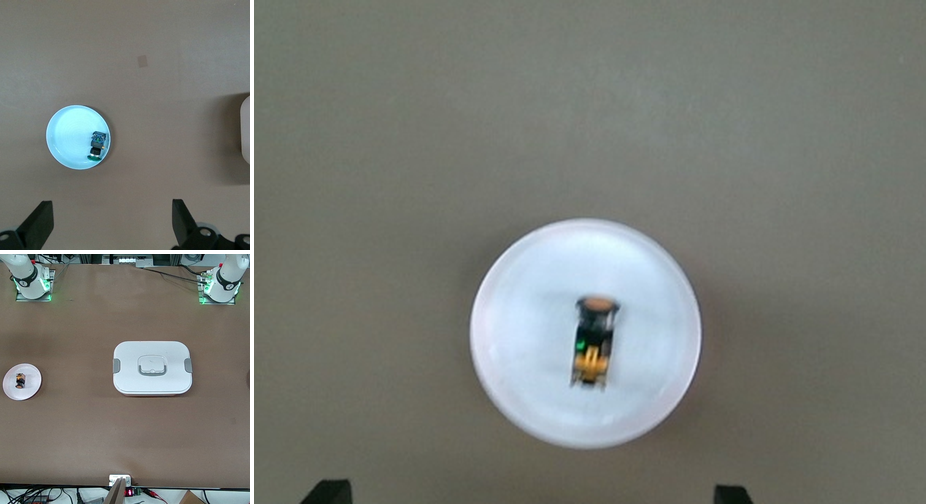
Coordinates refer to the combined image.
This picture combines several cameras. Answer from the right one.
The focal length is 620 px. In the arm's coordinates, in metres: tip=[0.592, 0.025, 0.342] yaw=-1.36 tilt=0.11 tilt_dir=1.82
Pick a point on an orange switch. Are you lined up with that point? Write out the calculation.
Orange switch: at (592, 339)
Going straight down, the gripper lands at: (606, 297)
Error right in the picture ≈ -0.010 m
Error up in the picture ≈ -0.035 m
Picture right, in the arm's axes = (cos(yaw), sin(yaw)) = (cos(-1.36), sin(-1.36)) = (0.209, -0.978)
Picture up, in the arm's axes = (-sin(yaw), cos(yaw)) = (0.978, 0.209)
Move = error right × picture right + error up × picture up = -0.010 × (0.209, -0.978) + (-0.035) × (0.978, 0.209) = (-0.036, 0.002) m
New position = tip + move = (0.592, 0.025) + (-0.036, 0.002) = (0.556, 0.027) m
Length of the move = √((-0.036)² + 0.002²) = 0.036 m
Lined up (within 0.02 m)? 0.036 ≥ 0.02, so no
